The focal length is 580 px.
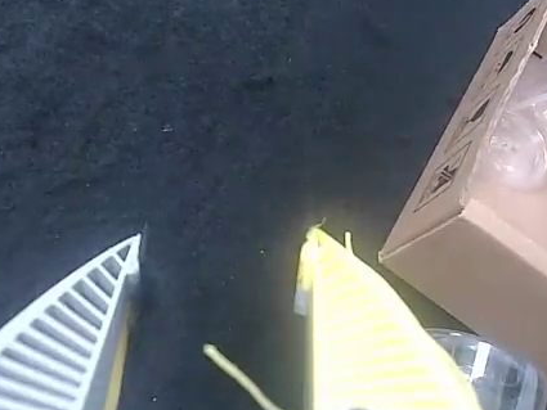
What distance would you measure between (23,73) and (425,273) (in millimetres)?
158

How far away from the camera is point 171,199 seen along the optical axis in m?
0.202

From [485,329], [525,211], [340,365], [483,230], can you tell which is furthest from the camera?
[525,211]

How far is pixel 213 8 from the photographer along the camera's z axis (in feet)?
0.799

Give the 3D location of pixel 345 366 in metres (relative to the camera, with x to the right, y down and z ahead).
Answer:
(0.011, 0.026, 0.097)

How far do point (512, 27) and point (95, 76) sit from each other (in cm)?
18.2

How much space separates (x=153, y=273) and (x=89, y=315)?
0.295ft

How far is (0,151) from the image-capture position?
0.622ft

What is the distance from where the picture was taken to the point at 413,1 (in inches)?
11.10

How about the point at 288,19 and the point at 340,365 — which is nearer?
the point at 340,365

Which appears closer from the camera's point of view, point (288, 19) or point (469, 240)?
point (469, 240)

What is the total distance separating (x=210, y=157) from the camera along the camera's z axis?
0.214 metres

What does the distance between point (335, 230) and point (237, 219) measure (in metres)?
0.037

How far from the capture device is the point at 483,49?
282mm

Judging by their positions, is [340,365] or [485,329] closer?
[340,365]

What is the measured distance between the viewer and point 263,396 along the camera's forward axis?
7.32 inches

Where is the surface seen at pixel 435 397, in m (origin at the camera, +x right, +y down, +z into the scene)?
(0.023, 0.028, 0.089)

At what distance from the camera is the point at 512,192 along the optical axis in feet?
0.825

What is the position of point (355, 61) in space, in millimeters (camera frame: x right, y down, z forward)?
(36, -63, 255)

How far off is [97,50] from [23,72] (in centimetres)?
2.9

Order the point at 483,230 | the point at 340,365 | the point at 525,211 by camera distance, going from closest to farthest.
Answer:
the point at 340,365 < the point at 483,230 < the point at 525,211

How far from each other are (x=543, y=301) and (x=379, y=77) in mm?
116

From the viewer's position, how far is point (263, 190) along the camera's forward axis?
0.706 feet
